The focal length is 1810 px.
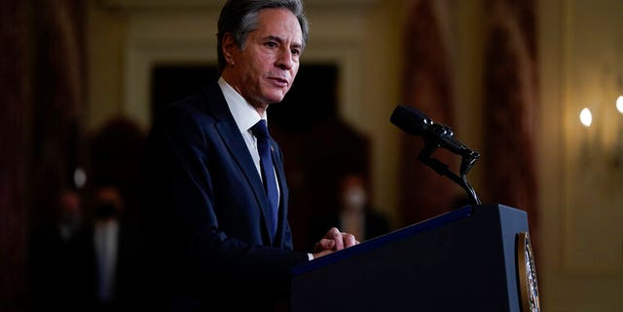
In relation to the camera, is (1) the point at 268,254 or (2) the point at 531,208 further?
(2) the point at 531,208

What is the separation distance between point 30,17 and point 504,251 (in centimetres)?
1548

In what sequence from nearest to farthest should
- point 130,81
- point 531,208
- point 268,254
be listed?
point 268,254, point 531,208, point 130,81

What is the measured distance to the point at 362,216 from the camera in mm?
15289

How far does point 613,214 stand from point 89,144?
5.83 metres

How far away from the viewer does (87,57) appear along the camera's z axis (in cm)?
1902

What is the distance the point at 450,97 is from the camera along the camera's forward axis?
16766mm

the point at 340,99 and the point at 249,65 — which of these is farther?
the point at 340,99

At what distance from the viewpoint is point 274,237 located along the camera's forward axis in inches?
169

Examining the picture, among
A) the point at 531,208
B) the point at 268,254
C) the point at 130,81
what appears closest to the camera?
the point at 268,254

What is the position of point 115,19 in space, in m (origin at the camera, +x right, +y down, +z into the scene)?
(-2.06, -1.44, 19.02)

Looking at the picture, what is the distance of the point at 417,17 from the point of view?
55.5 ft

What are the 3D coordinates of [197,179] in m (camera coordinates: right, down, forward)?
(-0.25, 0.05, 3.96)

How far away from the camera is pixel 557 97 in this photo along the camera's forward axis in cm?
1639

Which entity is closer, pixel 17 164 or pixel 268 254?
pixel 268 254

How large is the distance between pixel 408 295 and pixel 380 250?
11cm

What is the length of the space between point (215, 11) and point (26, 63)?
6.57 ft

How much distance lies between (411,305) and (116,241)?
1161 cm

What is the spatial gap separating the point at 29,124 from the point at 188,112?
14.4 m

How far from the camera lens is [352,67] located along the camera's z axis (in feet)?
59.2

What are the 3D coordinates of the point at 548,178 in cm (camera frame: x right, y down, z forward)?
(215, 21, 1636)

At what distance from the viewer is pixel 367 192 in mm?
17484

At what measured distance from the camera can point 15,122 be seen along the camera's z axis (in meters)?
17.3
